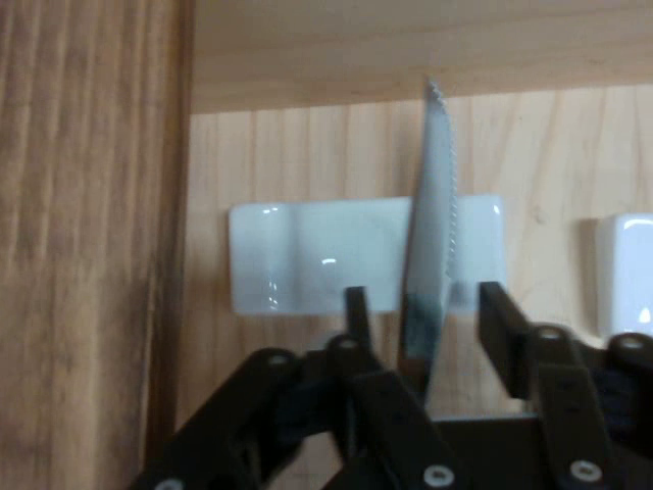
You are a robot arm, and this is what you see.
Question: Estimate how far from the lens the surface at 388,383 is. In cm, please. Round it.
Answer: 12 cm

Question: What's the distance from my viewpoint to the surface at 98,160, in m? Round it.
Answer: 0.15 m

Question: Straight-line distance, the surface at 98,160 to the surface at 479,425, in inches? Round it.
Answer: 4 in

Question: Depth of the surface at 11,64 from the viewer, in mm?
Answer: 160 mm

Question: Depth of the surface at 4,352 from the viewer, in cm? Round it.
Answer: 15 cm

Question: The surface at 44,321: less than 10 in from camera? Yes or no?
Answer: Yes

